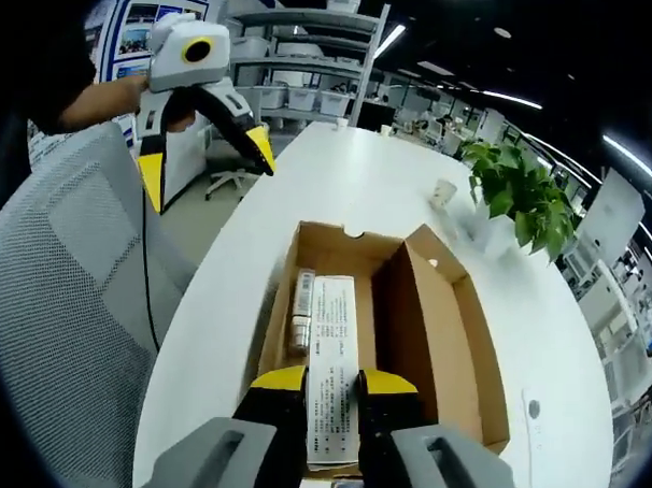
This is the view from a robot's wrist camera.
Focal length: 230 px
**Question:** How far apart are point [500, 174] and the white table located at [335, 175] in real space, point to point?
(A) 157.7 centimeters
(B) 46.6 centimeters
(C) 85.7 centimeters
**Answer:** B

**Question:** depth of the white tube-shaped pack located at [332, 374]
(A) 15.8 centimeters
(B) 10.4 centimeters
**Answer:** B

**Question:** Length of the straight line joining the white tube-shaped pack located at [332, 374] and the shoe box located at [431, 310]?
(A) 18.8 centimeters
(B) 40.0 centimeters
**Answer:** A

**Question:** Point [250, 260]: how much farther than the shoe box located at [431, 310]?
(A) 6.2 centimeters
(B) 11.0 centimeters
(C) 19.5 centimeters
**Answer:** B

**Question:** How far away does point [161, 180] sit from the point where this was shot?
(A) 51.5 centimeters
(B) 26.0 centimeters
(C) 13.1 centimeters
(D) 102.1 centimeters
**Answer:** C

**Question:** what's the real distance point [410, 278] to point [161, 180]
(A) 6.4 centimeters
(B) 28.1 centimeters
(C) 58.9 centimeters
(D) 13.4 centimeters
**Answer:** B

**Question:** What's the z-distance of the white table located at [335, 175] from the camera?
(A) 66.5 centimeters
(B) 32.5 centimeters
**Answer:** A

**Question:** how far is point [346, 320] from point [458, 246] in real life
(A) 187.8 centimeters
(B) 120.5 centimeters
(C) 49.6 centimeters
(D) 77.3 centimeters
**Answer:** C

